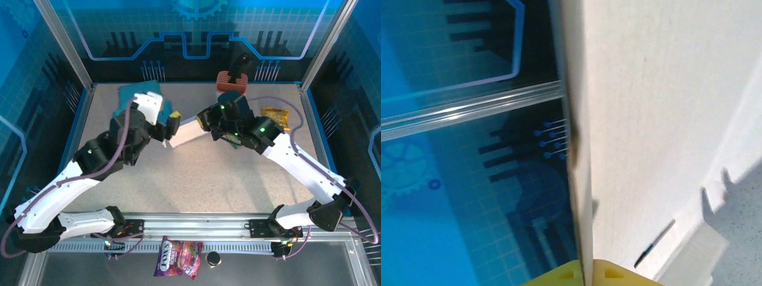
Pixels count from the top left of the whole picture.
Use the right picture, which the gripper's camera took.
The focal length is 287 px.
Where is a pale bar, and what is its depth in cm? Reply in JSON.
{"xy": [447, 110], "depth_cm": 75.7}
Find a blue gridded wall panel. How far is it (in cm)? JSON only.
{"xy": [417, 248], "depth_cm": 63.5}
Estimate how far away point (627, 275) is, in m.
0.079
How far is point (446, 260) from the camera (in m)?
0.640
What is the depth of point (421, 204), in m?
0.672
